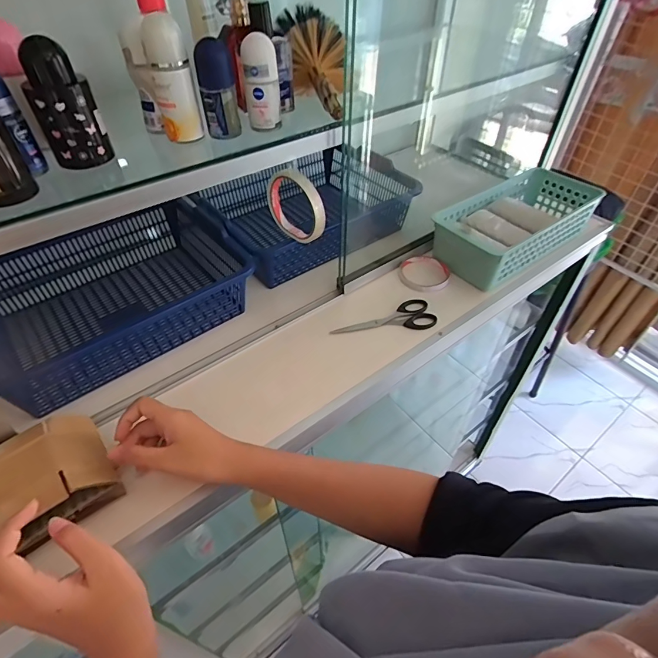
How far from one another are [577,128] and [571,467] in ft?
4.31

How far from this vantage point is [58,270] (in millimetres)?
639

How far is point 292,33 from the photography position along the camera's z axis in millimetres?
516

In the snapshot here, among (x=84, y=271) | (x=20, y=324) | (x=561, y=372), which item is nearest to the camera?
(x=20, y=324)

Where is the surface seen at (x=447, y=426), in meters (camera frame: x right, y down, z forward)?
(0.451, 0.373, 1.550)

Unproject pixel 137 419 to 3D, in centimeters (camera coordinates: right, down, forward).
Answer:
(-19.9, 9.4, 42.3)

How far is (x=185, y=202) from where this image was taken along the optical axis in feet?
2.17

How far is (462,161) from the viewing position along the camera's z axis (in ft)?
3.00

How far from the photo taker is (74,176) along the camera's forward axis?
1.329ft

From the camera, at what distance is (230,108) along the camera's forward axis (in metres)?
0.43

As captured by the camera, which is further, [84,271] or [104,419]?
[84,271]

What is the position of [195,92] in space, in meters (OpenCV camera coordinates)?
(-0.137, -0.244, 0.420)

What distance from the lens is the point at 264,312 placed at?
0.61 metres

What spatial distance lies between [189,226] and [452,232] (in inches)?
16.78

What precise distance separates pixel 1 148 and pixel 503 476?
187.6 centimetres

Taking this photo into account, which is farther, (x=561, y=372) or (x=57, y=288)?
(x=561, y=372)

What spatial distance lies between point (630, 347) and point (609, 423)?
437 millimetres

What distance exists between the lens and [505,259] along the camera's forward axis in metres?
0.60

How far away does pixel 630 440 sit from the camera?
1.71 m

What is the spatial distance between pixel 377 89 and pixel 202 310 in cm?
193.0

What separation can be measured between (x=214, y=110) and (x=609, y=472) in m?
1.86

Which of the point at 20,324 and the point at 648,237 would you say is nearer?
the point at 20,324

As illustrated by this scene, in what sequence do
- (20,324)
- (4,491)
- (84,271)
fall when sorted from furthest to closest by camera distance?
(84,271) > (20,324) > (4,491)
